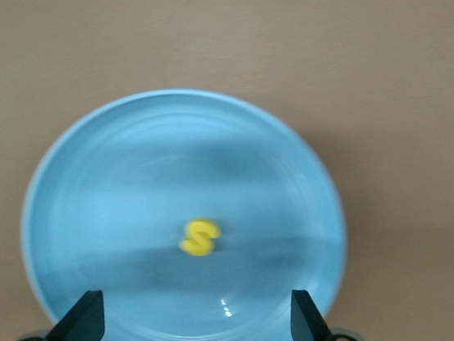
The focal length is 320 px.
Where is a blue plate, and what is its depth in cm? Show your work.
Position in the image: (116, 190)
Opposite edges: (21, 230), (345, 230)
Span in the image = 345 − 21 = 324 px
Real span ≈ 19.5 cm
Depth = focal length × real span ÷ span in the image = 320 × 19.5 ÷ 324 = 19.3 cm
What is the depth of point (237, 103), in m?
0.18
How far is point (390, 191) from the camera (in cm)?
21.1
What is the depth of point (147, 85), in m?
0.20
